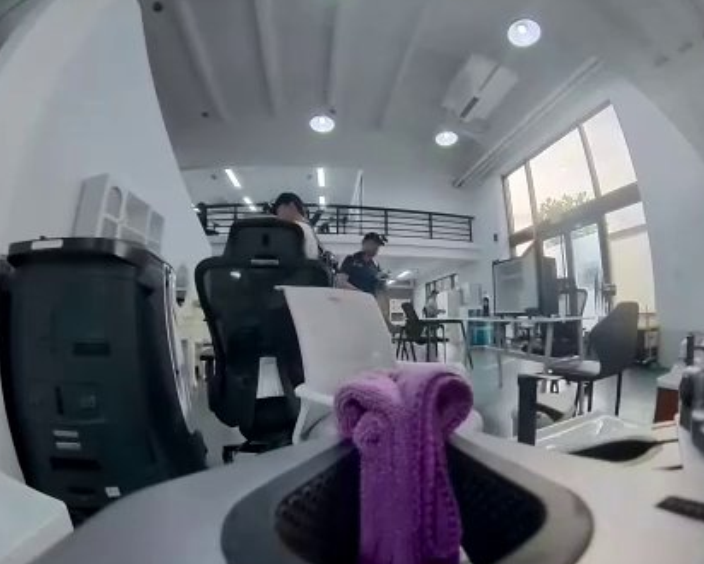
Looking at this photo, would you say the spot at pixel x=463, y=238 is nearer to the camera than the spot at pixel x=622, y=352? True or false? False
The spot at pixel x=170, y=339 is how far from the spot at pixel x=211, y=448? ~0.79m
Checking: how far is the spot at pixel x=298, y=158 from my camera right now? ~6.03m
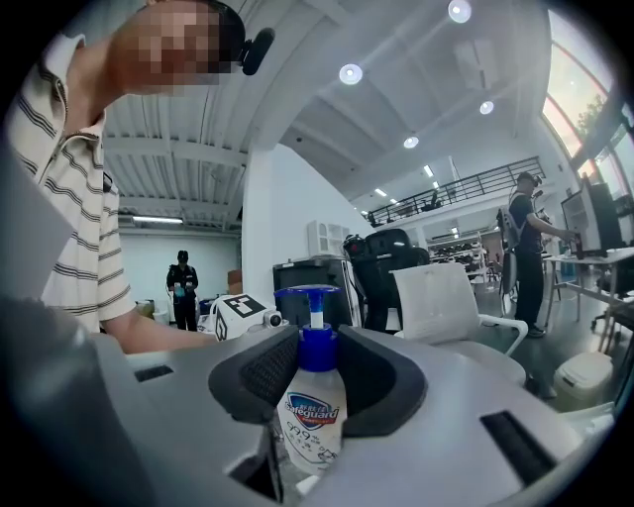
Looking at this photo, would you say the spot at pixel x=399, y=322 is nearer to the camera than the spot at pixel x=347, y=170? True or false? True
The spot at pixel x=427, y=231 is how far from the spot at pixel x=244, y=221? ~5.90m
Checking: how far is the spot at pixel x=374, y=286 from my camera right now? ~0.98m
